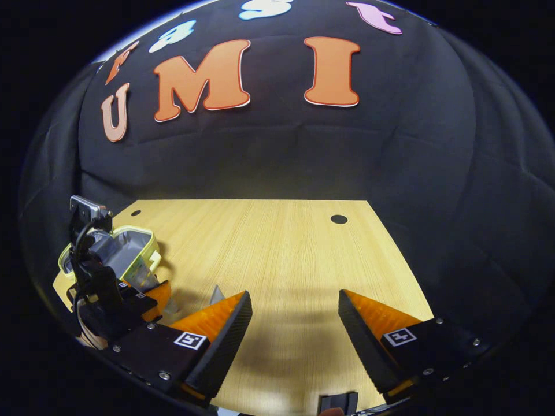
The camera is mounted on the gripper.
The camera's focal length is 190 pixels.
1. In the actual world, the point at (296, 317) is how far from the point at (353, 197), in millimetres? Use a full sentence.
The estimated distance from the point at (353, 197) to the point at (296, 317) is 533 millimetres.
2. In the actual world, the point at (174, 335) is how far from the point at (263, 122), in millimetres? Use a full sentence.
The estimated distance from the point at (263, 122) to the point at (174, 335) is 572 millimetres.
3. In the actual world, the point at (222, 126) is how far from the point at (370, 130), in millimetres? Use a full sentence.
The estimated distance from the point at (370, 130) to the point at (222, 126) is 461 millimetres.
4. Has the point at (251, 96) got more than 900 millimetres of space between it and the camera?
no
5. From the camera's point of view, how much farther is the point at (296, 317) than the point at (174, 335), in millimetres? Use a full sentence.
The depth gap between the point at (174, 335) and the farther point at (296, 317) is 210 millimetres.
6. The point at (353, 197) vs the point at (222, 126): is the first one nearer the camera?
no
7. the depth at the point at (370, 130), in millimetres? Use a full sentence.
The point at (370, 130) is at a depth of 477 millimetres.
